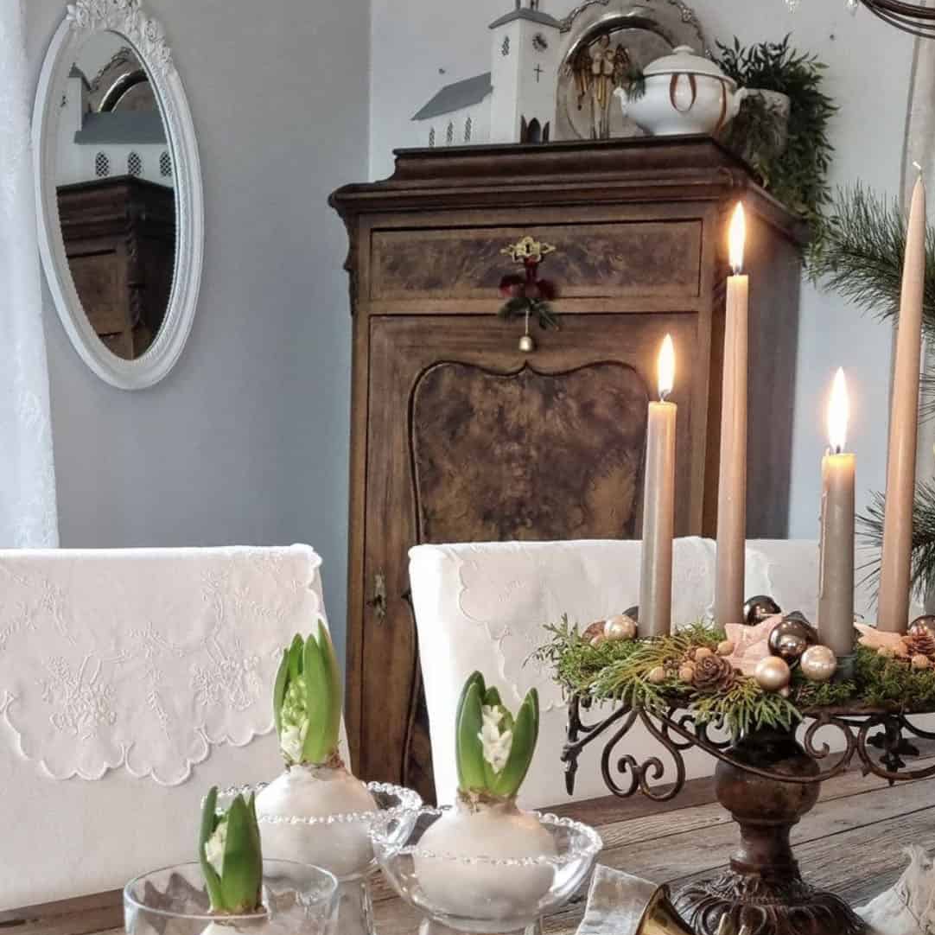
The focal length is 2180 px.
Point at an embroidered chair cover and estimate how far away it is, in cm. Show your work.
Position in the image: (534, 598)
Edge pixels: (422, 670), (815, 558)
Size in the image = √((815 - 422)² + (670 - 558)²) = 409 px
Real size ≈ 36.8 cm
Depth = focal length · real size / size in the image = 2180 · 36.8 / 409 = 196.1 cm
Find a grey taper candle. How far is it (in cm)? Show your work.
Position in the image: (660, 505)
Edge pixels: (651, 637), (665, 335)
Size in the image = √((665 - 651)² + (637 - 335)²) = 302 px
Real size ≈ 18.2 cm
Depth = focal length · real size / size in the image = 2180 · 18.2 / 302 = 131.4 cm
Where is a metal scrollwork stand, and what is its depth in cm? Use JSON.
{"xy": [767, 804], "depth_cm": 130.5}
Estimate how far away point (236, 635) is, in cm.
178.7
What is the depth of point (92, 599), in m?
1.69
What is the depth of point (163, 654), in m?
1.73
